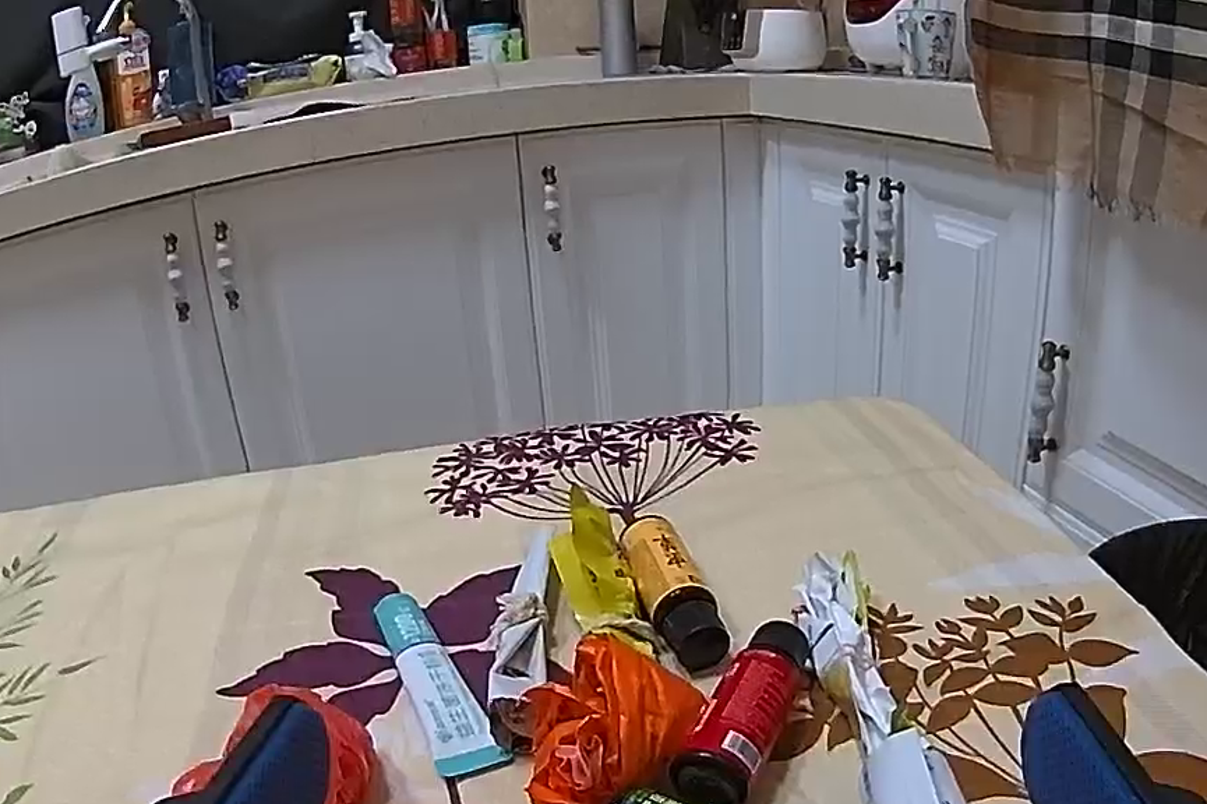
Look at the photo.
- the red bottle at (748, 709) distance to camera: 0.24 metres
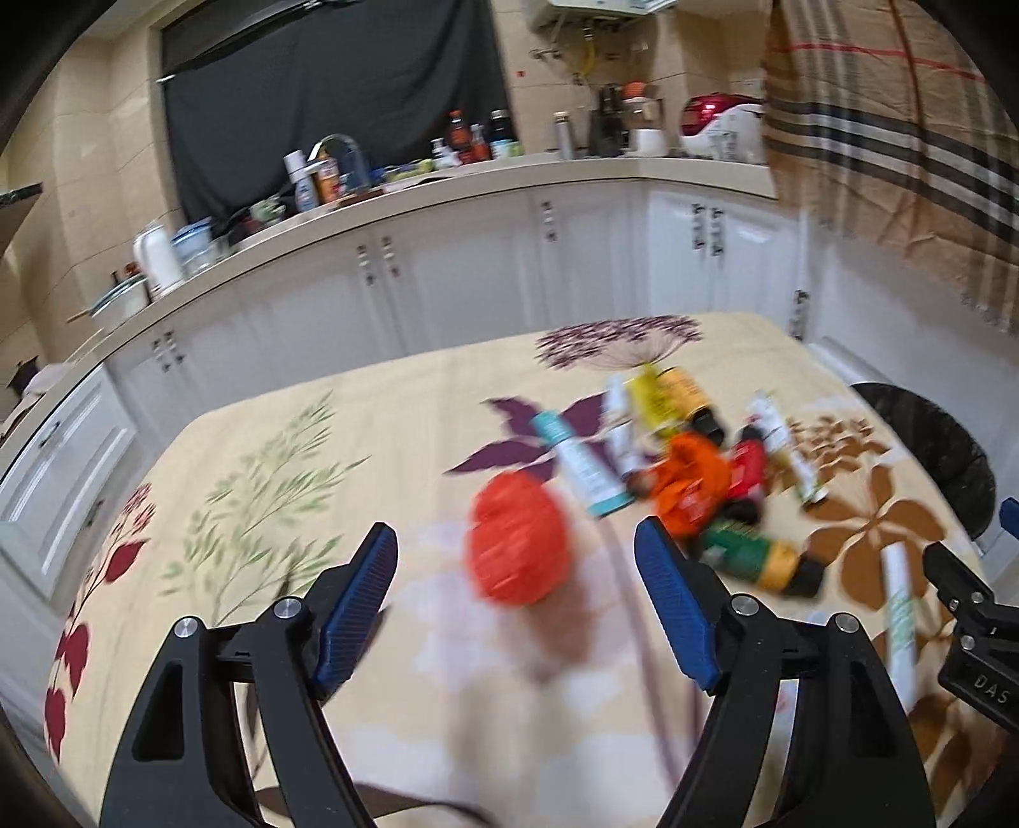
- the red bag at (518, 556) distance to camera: 0.13 metres
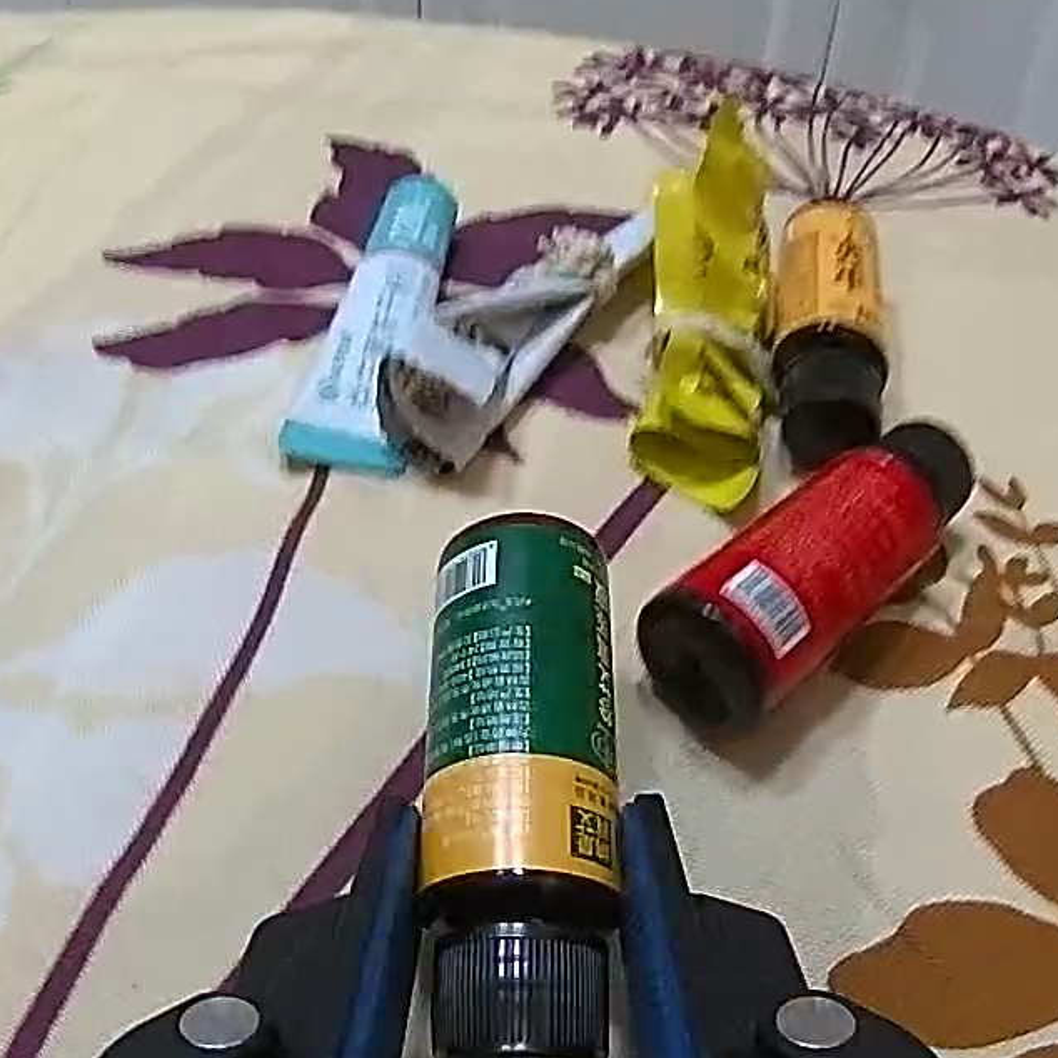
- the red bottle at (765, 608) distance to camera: 0.14 metres
